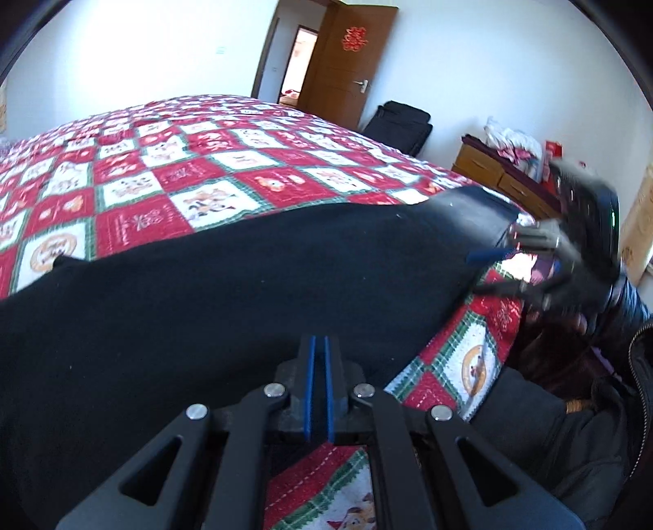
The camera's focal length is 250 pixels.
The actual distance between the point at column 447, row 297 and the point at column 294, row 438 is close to 8 inches.
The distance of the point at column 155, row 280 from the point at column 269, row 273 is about 3 inches.
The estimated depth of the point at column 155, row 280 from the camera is 5 inches.
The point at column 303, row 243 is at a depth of 7 inches.
